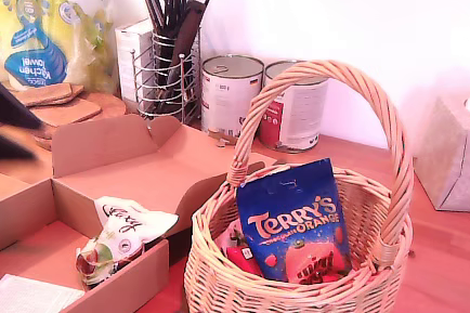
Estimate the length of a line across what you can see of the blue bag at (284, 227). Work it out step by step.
Actual size ≈ 9.7 cm
Endpoints: (242, 236), (343, 215)
Apparent size = sqrt((343 - 242)^2 + (236 - 215)^2) = 103 px
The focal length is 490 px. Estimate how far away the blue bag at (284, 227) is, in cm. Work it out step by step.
Distance = focal length * actual size / apparent size = 490 * 9.7 / 103 = 46.1 cm
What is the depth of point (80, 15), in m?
0.853
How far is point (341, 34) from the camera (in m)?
0.759
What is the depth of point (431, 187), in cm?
70.2
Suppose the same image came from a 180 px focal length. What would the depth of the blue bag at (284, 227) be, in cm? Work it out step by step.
Distance = focal length * actual size / apparent size = 180 * 9.7 / 103 = 17.0 cm
